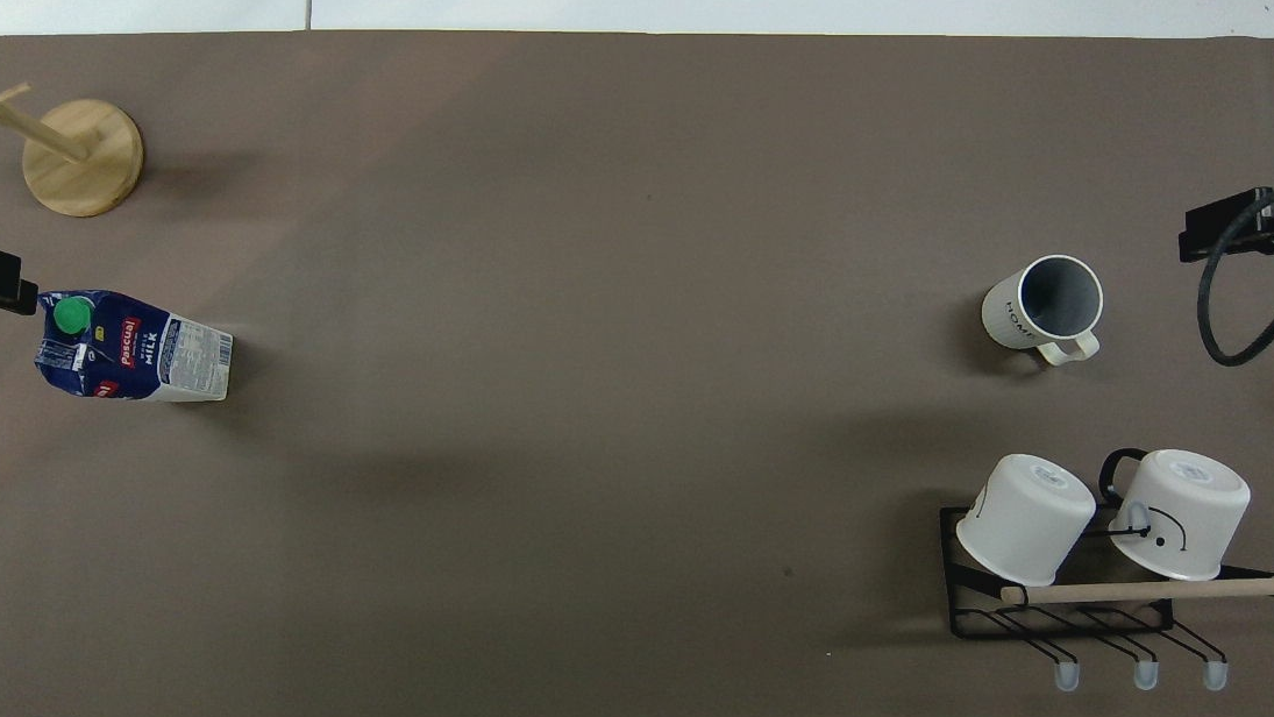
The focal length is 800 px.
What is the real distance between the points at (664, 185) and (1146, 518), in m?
0.563
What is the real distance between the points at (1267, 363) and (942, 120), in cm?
42.8
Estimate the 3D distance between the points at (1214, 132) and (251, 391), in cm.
108.9
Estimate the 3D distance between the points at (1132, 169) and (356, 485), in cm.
91.5
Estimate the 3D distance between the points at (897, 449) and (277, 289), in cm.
68.9
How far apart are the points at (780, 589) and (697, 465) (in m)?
0.156
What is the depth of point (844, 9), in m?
0.907
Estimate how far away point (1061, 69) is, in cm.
88.8
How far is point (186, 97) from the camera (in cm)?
88.9
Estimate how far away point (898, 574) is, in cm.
83.8
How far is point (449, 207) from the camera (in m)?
0.879
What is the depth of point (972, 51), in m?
0.892
